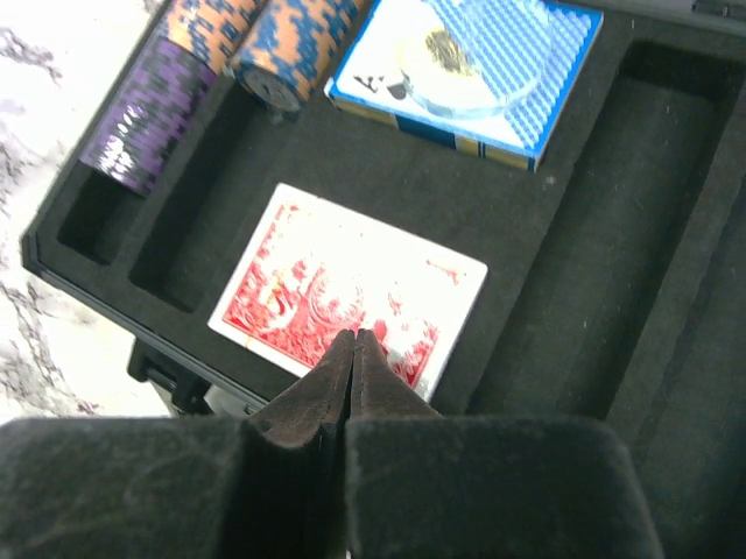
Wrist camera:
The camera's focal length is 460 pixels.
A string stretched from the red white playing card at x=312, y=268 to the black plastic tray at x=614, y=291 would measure 11.6 centimeters.
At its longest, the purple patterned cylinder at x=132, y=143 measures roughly 6.6 centimeters.
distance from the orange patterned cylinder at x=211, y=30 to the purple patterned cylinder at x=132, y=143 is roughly 6.4 centimeters
